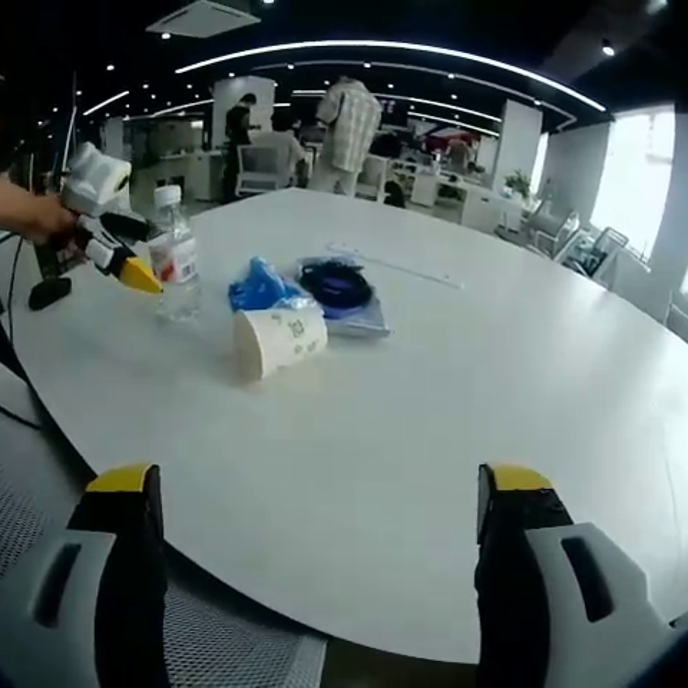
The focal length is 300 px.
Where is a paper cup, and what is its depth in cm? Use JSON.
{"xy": [275, 337], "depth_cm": 29.0}
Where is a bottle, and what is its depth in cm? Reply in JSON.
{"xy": [174, 247], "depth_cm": 30.6}
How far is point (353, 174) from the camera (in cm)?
202.5
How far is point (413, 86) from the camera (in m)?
4.091
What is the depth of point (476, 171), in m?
4.342
